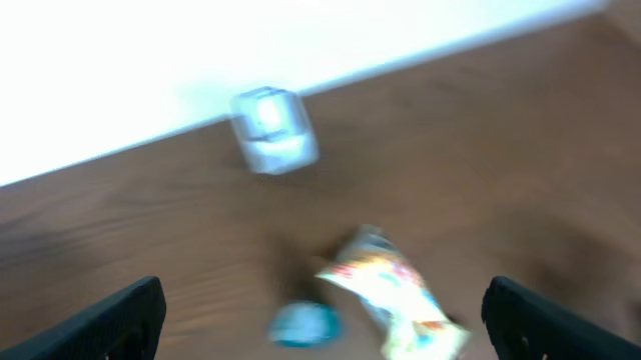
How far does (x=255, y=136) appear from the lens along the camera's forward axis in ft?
1.78

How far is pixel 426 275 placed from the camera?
484 mm

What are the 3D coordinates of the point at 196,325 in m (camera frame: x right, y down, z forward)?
(-0.179, 0.206, 0.458)

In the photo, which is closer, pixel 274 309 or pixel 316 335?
pixel 316 335

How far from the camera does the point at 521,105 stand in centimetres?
63.5

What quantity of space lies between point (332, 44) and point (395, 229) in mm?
328

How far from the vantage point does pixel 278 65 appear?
1.818 ft

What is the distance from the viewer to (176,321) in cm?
46.1

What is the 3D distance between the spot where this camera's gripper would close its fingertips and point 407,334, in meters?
0.37

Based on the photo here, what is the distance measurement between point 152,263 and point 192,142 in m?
0.23

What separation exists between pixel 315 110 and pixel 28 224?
0.53 m

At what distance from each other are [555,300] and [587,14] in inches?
25.78

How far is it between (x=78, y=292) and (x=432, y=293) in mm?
525

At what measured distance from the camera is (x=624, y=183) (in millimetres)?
550

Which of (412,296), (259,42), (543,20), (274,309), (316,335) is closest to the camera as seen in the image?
(316,335)

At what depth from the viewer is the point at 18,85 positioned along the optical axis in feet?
1.44

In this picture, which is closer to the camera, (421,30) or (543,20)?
(421,30)

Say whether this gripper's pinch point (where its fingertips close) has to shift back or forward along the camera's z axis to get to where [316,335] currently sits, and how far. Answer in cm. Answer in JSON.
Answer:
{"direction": "forward", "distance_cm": 29.7}

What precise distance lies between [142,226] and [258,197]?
0.19m

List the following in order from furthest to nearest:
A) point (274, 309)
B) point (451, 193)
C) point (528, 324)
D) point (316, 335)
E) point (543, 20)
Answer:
point (543, 20) > point (451, 193) > point (274, 309) > point (316, 335) > point (528, 324)

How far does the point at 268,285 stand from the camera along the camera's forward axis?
48.2cm

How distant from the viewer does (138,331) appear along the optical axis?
85mm

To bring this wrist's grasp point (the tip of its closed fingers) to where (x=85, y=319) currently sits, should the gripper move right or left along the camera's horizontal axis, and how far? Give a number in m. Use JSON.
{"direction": "left", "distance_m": 0.050}

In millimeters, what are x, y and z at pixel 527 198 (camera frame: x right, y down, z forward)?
(341, 30, 540)

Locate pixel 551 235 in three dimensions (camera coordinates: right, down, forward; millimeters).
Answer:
(360, 87, 509)

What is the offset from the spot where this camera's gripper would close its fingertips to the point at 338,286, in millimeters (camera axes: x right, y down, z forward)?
(23, 123, 384)
